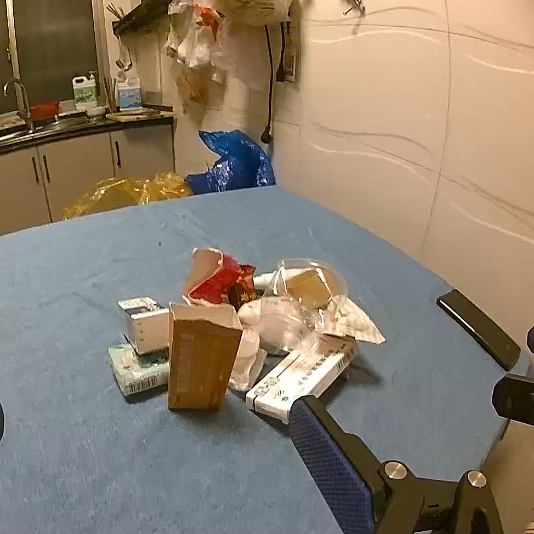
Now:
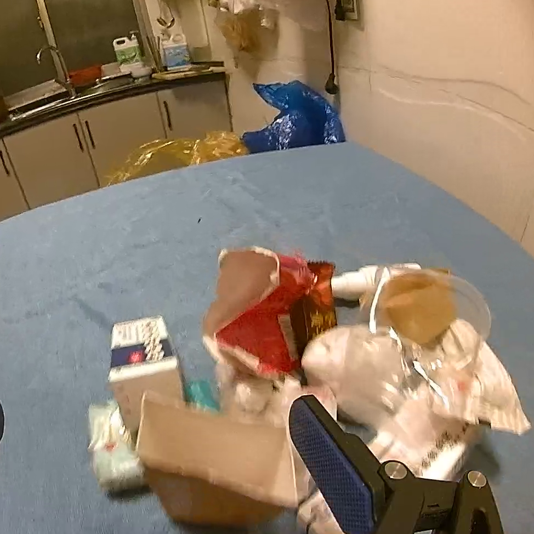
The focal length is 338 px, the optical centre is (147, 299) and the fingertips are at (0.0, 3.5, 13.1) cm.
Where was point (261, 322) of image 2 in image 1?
[212, 294]
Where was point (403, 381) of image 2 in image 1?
[302, 326]
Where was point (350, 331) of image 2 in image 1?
[264, 299]
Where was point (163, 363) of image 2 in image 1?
[161, 310]
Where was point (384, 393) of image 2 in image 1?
[288, 330]
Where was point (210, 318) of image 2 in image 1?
[186, 286]
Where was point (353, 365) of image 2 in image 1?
[266, 314]
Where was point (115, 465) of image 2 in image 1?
[134, 374]
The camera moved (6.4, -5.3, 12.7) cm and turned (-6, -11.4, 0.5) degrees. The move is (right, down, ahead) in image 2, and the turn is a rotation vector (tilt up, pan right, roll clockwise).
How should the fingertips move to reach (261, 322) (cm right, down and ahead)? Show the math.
Match in image 1: (212, 294)
Lens distortion: small
Corrected for the turn = (212, 294) rotated by (6, 11.4, -0.5) degrees = (286, 256)
Shift in y = 256 - 322 = -66 px
Pixels from centre = 256 - 299 = -43 px
Depth = (focal length * move down - pixels from centre * move ahead) / shift = (338 * (-5.3) - (-43) * 12.7) / (-66) = (-1791.4 - (-546.1)) / (-66) = -1245.3 / (-66) = 18.9 cm
Right of the camera: about 6.7 cm
Down from the camera: about 1.3 cm
From the fingertips = (right, down, depth) - fingertips = (6.7, 1.3, 18.9) - (0.0, 3.5, 13.1) = (6.7, -2.2, 5.8) cm
Would the fingertips close on that exact spot? no
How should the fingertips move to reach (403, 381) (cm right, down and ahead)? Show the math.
Match in image 1: (302, 326)
Lens distortion: too large to triangulate
Estimated depth: about 14.9 cm
Right of the camera: about 14.8 cm
Down from the camera: about 4.7 cm
From the fingertips = (right, down, depth) - fingertips = (14.8, 4.7, 14.9) - (0.0, 3.5, 13.1) = (14.8, 1.2, 1.8) cm
Would the fingertips close on that exact spot? no
